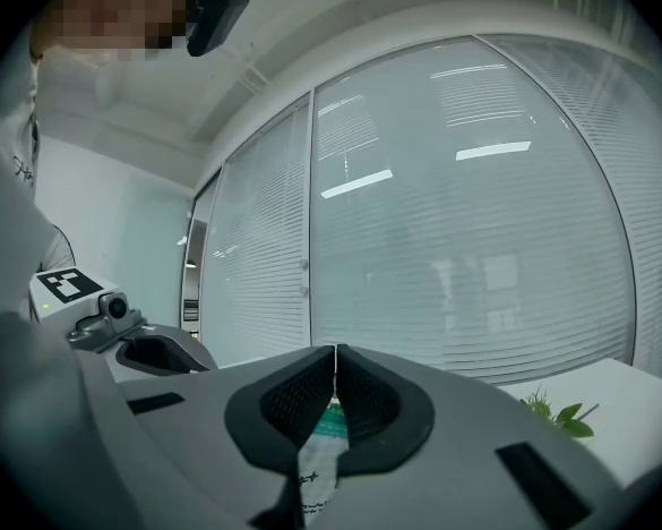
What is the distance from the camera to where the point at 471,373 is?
0.314 m

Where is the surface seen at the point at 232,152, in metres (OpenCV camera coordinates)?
(-0.913, -1.027, 1.275)

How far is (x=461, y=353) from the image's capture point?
0.339m

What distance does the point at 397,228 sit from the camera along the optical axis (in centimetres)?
47.0

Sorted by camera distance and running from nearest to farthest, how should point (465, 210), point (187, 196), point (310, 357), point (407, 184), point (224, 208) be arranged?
point (310, 357) < point (465, 210) < point (407, 184) < point (224, 208) < point (187, 196)

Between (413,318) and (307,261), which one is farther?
(307,261)

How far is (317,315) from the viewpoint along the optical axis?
0.574 metres

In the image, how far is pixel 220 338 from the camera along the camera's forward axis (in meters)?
0.915

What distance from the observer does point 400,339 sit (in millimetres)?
429

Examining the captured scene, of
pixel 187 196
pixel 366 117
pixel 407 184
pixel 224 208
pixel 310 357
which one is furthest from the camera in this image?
pixel 187 196

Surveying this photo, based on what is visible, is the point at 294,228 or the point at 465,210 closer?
the point at 465,210

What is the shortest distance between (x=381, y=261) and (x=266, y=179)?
0.814 metres

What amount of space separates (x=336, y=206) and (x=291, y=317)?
44.5cm

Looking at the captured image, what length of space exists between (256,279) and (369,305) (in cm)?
55.2

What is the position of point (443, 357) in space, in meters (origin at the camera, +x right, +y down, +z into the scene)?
(0.286, 0.240, 0.361)

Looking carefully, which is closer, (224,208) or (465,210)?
(465,210)

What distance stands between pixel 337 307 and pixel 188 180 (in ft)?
8.885

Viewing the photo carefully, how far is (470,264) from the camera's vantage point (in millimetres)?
356

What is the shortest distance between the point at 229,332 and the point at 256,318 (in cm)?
29.7

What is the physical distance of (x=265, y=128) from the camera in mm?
1074

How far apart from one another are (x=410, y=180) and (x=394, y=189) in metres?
0.057

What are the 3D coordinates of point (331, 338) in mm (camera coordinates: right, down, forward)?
(-1, 240, 537)

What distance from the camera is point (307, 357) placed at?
94 mm
